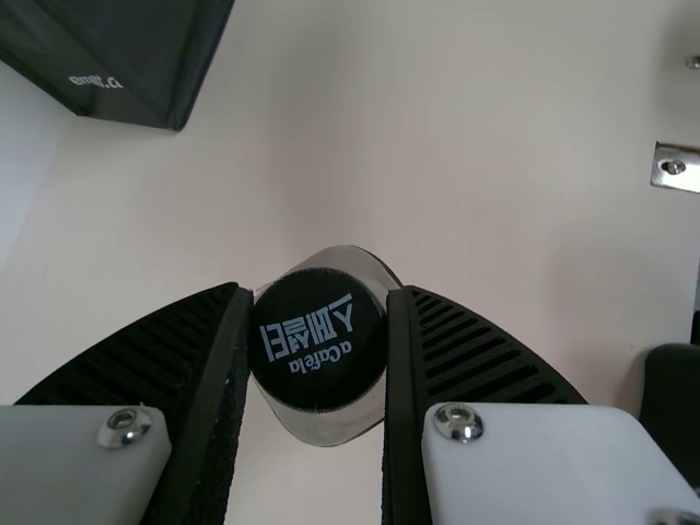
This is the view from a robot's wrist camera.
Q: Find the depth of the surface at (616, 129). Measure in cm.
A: 34.9 cm
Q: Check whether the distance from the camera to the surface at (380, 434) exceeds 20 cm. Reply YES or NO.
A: YES
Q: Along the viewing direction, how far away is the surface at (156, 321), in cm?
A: 10.4 cm
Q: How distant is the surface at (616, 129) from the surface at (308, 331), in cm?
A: 35.1 cm
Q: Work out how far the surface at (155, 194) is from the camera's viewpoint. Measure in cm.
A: 41.2 cm
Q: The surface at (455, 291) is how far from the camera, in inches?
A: 13.4 in
